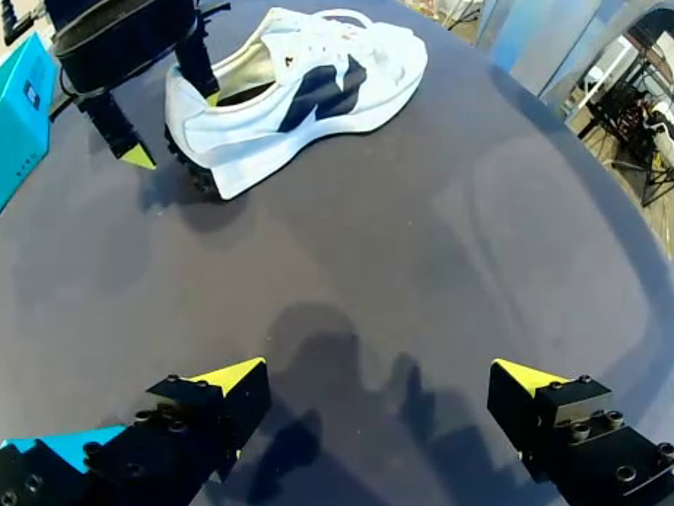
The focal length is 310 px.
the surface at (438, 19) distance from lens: 169.0 cm
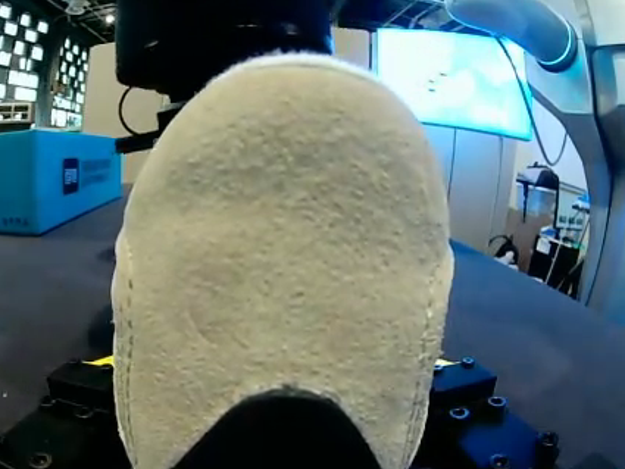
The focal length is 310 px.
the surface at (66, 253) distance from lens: 25.6 cm
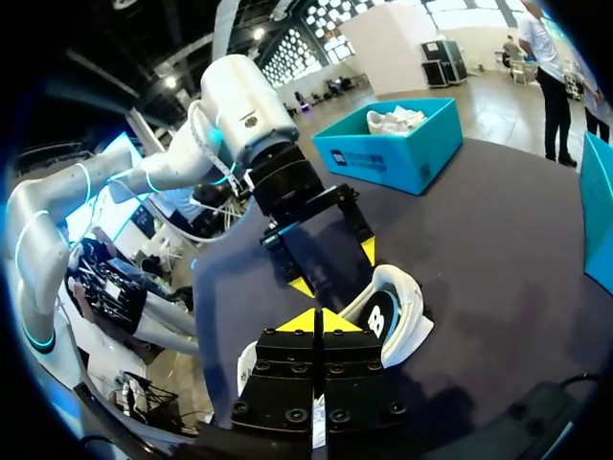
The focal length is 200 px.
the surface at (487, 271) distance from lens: 22.5 cm
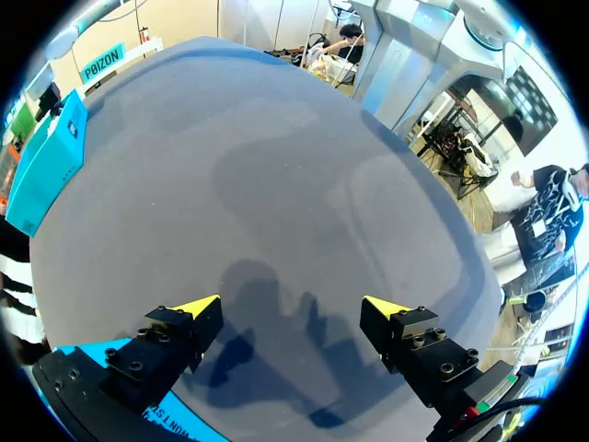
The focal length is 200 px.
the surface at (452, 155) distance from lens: 157.6 cm
